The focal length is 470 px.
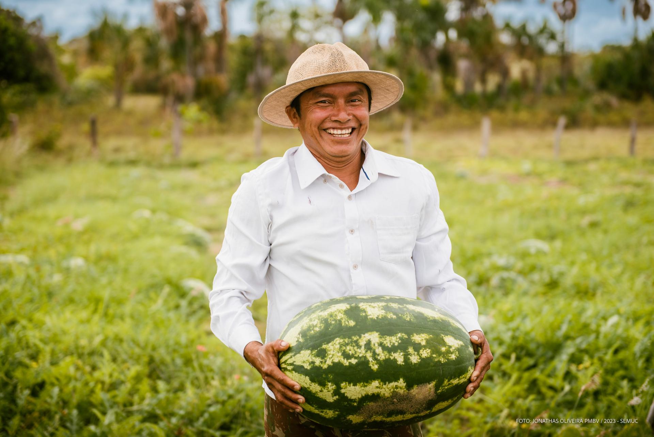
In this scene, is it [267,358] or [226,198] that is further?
[226,198]

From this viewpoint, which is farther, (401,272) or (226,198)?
(226,198)

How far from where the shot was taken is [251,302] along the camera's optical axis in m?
1.90

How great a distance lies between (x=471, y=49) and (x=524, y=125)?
20.8 feet

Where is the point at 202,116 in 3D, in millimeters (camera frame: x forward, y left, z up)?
(16125, 4236, 3453)

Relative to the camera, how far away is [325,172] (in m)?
1.86

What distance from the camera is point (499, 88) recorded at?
95.3 ft

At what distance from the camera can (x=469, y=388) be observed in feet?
5.56

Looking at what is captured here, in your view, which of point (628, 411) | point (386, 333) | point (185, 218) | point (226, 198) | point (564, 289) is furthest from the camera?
point (226, 198)

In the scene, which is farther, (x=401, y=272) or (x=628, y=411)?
(x=628, y=411)

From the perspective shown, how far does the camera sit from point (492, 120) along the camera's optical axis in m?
24.2

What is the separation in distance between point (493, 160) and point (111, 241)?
11283mm

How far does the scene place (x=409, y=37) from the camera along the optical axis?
26734 mm

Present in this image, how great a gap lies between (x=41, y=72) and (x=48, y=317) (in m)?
12.5

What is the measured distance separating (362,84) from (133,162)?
49.0 feet

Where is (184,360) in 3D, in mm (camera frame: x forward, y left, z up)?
(3400, 1023, -1017)

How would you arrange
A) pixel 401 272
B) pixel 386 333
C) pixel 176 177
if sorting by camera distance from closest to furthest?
pixel 386 333, pixel 401 272, pixel 176 177

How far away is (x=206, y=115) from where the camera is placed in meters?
17.1

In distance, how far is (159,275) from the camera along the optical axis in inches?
195

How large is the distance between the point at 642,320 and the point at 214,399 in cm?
308

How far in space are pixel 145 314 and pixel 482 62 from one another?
91.7ft

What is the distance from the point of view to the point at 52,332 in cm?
340

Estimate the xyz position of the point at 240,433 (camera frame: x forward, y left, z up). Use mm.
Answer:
(2752, 499, -1244)
